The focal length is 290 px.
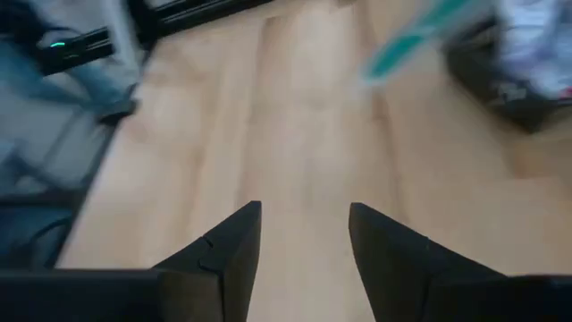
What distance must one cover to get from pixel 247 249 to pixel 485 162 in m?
0.201

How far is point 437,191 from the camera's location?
0.206 meters

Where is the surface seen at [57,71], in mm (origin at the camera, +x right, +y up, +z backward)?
(-435, 177, -552)

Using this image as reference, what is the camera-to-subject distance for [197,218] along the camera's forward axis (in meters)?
0.265

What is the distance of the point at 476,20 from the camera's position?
231mm

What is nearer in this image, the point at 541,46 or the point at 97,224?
the point at 541,46

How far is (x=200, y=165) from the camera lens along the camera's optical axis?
0.299 meters

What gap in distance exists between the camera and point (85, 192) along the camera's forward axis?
34.0 cm

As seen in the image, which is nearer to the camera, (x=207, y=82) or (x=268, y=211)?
(x=268, y=211)

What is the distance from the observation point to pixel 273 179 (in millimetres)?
260

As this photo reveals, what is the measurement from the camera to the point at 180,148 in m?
0.324

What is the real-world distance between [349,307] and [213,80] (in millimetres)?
305

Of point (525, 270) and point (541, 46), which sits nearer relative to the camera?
point (525, 270)

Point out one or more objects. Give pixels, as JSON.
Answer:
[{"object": "teal toothbrush", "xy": [411, 40]}]

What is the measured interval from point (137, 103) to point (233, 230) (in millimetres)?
393

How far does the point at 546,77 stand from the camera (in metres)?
0.195

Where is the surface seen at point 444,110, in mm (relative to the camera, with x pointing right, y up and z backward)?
(133, 44, -239)

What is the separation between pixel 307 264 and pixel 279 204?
5.6 cm
